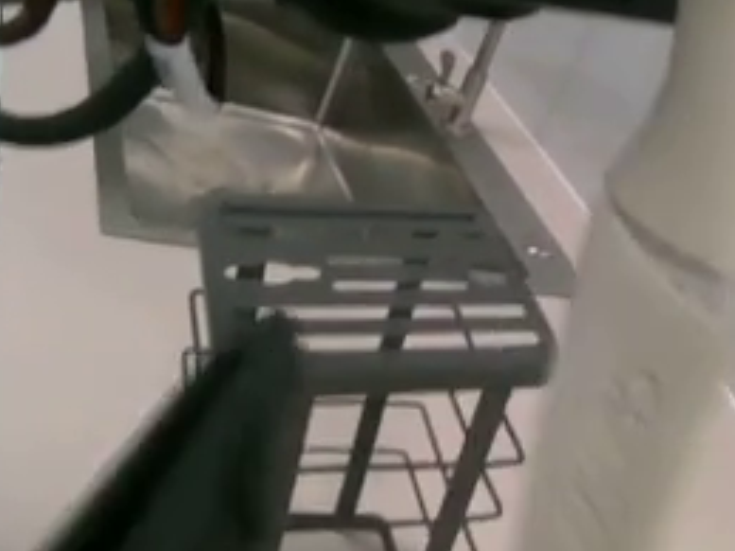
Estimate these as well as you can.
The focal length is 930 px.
Camera distance of pixel (x=395, y=171)?
1. 40.6 in
2. 128.4 in
3. 87.4 in
4. 59.6 in
1.
Give me the range from the camera to pixel (x=78, y=177).
1. 28.3 in
2. 54.4 in
1.
depth from camera for pixel (x=12, y=248)
1. 42.0 in
2. 25.1 in
2.
